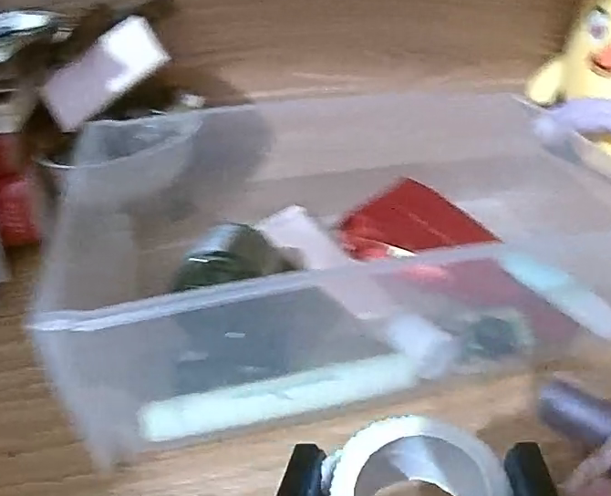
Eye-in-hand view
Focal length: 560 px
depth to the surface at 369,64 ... 16.5 in
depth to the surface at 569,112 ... 14.0 in
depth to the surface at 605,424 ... 5.5 in
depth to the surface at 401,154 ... 13.1 in
